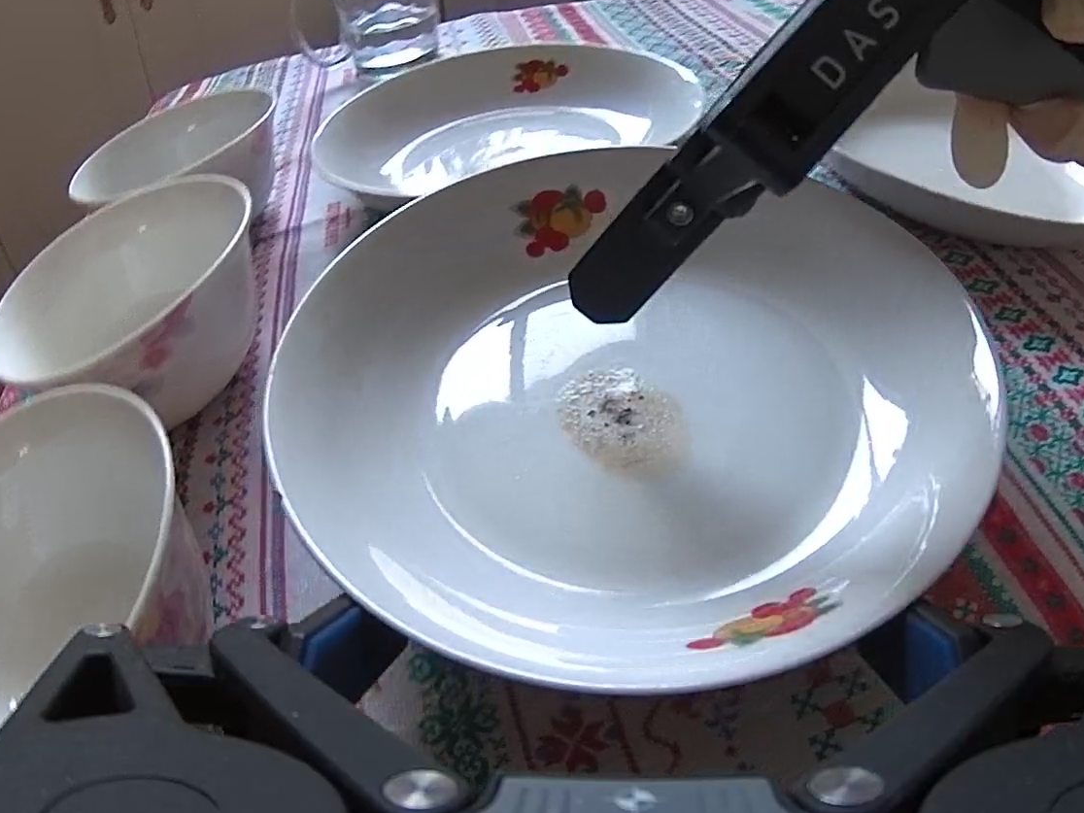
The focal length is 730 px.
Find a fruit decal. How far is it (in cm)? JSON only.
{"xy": [558, 215], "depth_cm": 21.4}
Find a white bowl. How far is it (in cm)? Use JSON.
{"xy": [143, 297], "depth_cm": 23.0}
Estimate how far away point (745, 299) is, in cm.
20.6
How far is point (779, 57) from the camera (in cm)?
10.9
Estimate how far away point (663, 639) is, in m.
0.128
